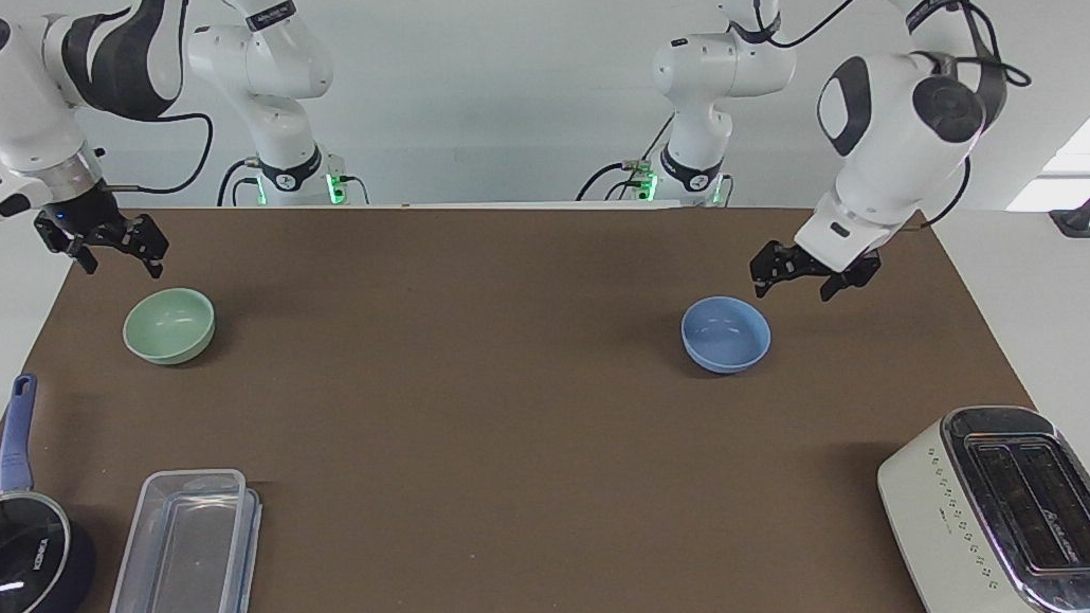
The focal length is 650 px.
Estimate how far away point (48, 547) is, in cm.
76.6
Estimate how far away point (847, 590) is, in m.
0.848
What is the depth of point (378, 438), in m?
0.965
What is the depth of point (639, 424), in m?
0.989
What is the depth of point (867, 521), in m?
0.905
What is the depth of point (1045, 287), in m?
1.173
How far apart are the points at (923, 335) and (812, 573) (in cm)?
50.0
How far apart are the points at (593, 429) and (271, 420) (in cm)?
48.5
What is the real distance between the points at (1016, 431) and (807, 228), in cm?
37.9
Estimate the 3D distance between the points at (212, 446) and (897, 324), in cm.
112.9
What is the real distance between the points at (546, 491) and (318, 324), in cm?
46.8
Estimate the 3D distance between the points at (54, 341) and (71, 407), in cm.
14.1
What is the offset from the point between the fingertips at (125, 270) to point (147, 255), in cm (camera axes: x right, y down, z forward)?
5.5, -1.5, -4.6
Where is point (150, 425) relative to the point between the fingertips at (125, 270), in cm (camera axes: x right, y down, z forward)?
0.0, 22.4, 6.8
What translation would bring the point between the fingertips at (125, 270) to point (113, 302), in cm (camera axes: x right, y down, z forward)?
-13.3, 3.4, 20.0
